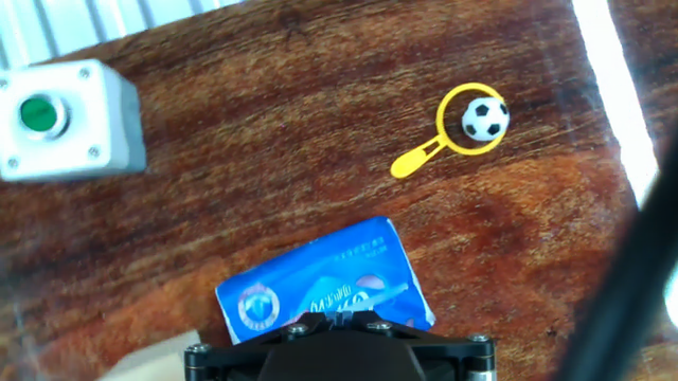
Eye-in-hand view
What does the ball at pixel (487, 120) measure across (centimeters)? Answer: 3.5 centimeters
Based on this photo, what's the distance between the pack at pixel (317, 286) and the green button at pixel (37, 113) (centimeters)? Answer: 21.9 centimeters
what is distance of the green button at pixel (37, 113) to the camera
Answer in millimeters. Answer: 311 millimeters
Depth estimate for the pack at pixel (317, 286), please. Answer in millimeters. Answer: 353 millimeters
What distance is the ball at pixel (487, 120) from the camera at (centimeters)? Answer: 37.9 centimeters
